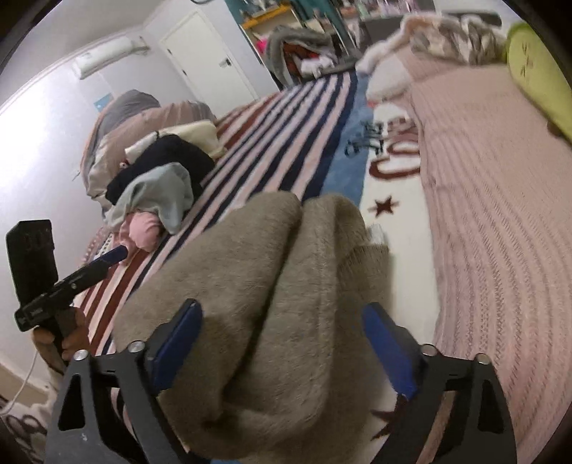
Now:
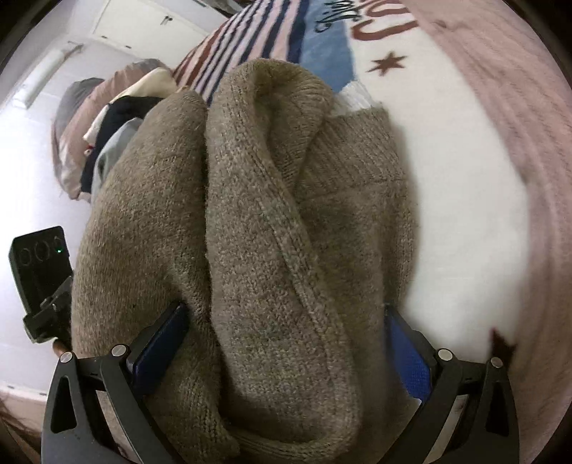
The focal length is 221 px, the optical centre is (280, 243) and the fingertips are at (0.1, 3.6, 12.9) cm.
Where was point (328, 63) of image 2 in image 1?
[344, 191]
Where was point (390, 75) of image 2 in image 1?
[382, 218]
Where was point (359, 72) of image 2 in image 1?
[363, 209]
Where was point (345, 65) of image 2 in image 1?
[356, 198]
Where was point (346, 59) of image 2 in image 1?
[358, 192]
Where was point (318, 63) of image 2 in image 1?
[337, 188]
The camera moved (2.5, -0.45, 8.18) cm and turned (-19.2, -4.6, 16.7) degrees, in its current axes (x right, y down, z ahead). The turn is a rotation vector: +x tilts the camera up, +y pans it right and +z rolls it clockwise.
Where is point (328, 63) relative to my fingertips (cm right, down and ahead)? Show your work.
Same point in image 1: (344, 191)
Lens distortion: too large to triangulate
Depth ≈ 17.2 cm
Right of the camera ≈ 5.0 cm
Down from the camera ≈ -19.1 cm
Offset = (right, down, depth) − fingertips = (5.0, -19.1, 17.2) − (0.1, 3.6, 12.9) = (4.9, -22.7, 4.3) cm
Would the fingertips close on that exact spot? no
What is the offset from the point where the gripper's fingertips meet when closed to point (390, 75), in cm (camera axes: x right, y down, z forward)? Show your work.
Same point in image 1: (382, 218)
Lens distortion: too large to triangulate
Depth ≈ 12.6 cm
Right of the camera ≈ 9.1 cm
Down from the camera ≈ -13.9 cm
Offset = (right, down, depth) − fingertips = (9.1, -13.9, 12.6) − (0.1, 3.6, 12.9) = (9.0, -17.5, -0.3) cm
Would the fingertips close on that exact spot? no
